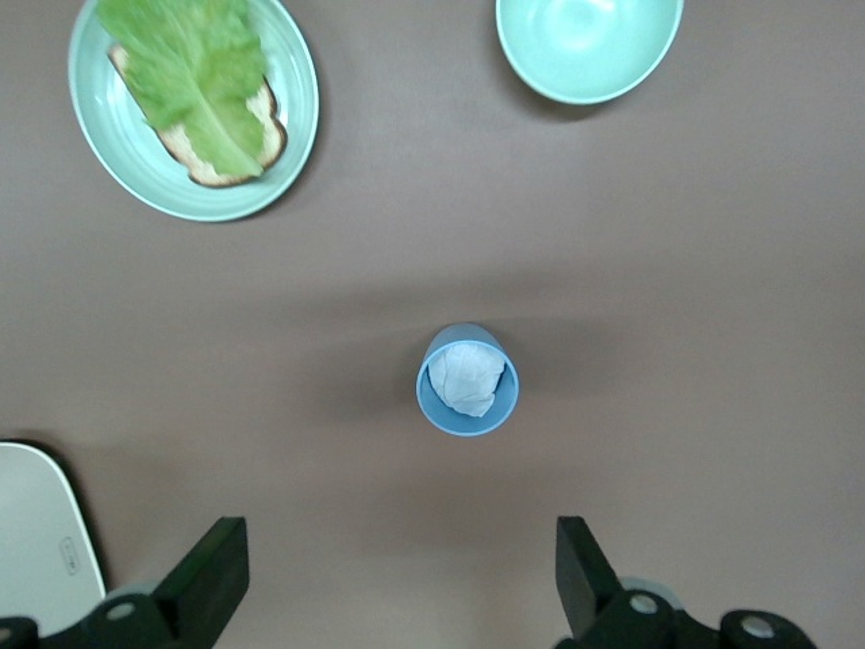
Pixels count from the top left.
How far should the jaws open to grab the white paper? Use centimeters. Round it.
6 centimetres

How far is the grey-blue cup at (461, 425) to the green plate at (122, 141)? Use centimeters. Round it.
37 centimetres

